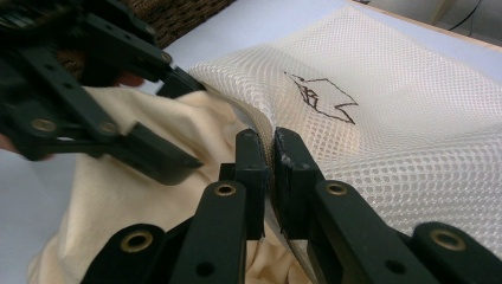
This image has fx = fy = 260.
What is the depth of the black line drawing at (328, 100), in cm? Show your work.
True size ≈ 7.6 cm
Endpoints: (295, 74), (352, 119)
Apparent size = √((352 − 295)² + (119 − 74)²) = 73 px
Distance from the camera = focal length × true size / apparent size = 260 × 7.6 / 73 = 27.1 cm
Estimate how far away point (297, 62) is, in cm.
30.1
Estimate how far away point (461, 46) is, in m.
0.291
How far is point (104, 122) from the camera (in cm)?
9.7
